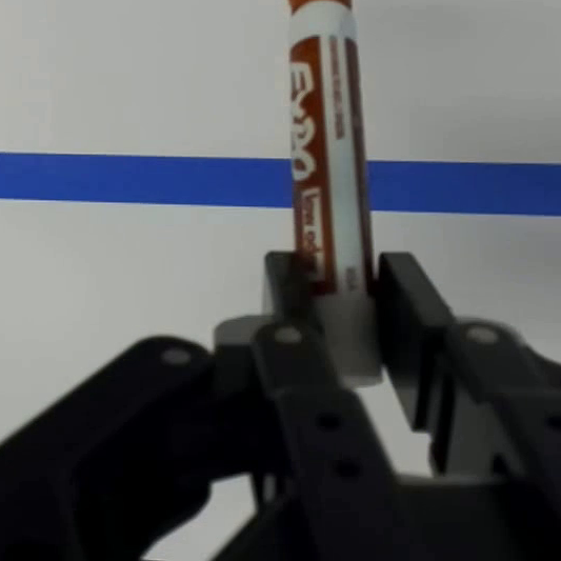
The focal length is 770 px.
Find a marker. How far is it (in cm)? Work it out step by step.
Position in the image: (333, 227)
Edges: (291, 153), (363, 148)
Size in the image = sqrt((363 - 291)**2 + (153 - 148)**2) = 72 px
Physical size ~ 1.7 cm
Depth = focal length * physical size / size in the image = 770 * 1.7 / 72 = 18.2 cm
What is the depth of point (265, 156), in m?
0.336
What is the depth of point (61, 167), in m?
0.354
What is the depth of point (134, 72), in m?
0.328
